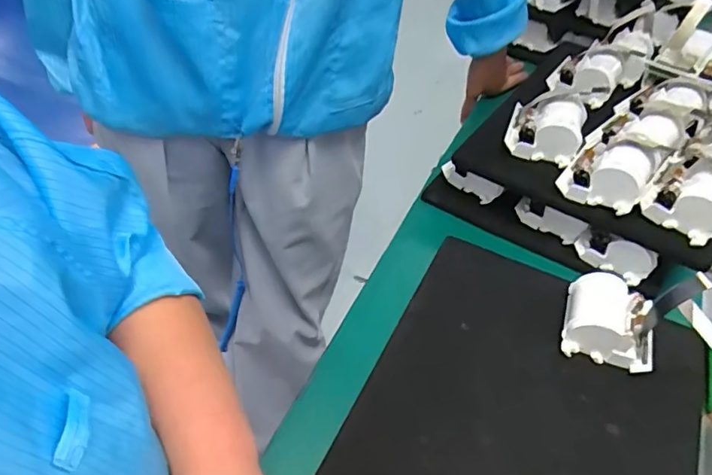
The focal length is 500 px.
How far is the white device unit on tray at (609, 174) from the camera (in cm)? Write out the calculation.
Opposite edges: (558, 179), (651, 178)
True size: about 8.8 cm
Size in pixels = sqrt((651 - 558)^2 + (179 - 178)^2) = 93 px
Depth = focal length * true size / size in pixels = 500 * 8.8 / 93 = 47.3 cm
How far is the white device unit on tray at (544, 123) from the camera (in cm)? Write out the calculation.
Opposite edges: (504, 136), (582, 136)
True size: about 8.1 cm
Size in pixels = 582 - 504 = 78 px
Depth = focal length * true size / size in pixels = 500 * 8.1 / 78 = 51.9 cm
